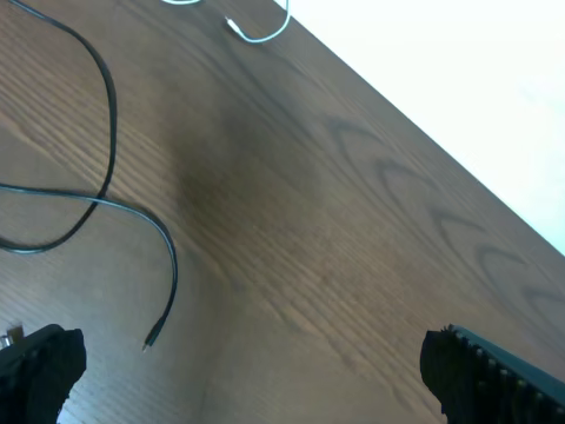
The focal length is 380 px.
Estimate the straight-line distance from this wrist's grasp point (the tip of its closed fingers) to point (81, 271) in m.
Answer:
0.32

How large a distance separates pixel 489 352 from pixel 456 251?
522mm

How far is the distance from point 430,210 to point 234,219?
0.953ft

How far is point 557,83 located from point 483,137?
11.3cm

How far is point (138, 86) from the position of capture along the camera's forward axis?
41.6 centimetres

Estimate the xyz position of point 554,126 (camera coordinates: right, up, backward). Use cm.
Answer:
(32.6, 10.2, -47.8)

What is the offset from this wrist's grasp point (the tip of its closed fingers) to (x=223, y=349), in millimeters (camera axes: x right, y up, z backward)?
(-55, -110, -301)

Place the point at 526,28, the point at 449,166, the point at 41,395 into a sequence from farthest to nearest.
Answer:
the point at 449,166 > the point at 526,28 > the point at 41,395

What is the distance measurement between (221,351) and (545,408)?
36.5 cm

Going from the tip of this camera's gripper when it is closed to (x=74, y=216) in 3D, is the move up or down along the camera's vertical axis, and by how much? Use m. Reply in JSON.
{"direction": "up", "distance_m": 0.030}

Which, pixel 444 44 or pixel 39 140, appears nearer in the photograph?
pixel 39 140

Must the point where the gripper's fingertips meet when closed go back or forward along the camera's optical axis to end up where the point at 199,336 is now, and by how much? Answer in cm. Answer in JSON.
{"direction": "forward", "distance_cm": 29.4}

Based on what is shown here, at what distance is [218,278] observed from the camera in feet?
1.34

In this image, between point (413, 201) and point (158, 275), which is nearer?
point (158, 275)

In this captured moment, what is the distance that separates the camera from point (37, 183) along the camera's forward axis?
13.92 inches

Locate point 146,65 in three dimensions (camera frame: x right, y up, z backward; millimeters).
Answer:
(-156, 167, -426)

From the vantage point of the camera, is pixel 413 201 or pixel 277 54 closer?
pixel 277 54

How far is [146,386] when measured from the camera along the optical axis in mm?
358

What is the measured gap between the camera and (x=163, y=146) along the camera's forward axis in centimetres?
41.4

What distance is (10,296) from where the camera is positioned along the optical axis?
0.33 m

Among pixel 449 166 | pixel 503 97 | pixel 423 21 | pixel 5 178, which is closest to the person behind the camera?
pixel 5 178

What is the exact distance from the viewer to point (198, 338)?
1.272 feet

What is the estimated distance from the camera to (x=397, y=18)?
460 millimetres

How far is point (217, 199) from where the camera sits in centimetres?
42.7

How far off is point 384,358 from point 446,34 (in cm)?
38.8

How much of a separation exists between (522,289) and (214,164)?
49.8cm

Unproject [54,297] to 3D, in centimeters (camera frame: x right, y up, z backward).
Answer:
(-21.3, -8.0, -34.1)
